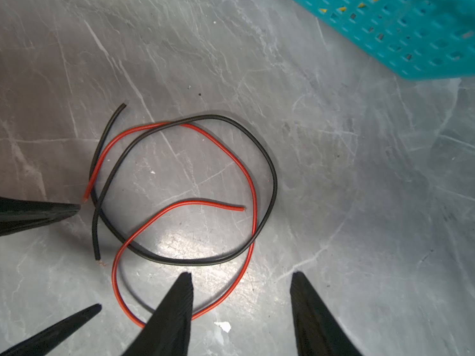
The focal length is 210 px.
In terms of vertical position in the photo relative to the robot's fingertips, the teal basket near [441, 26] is further up.
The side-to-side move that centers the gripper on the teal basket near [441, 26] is 9.6 centimetres to the right.
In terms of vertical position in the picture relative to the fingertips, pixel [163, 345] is further down.
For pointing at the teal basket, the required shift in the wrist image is up.
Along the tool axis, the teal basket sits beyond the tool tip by 6.2 centimetres.
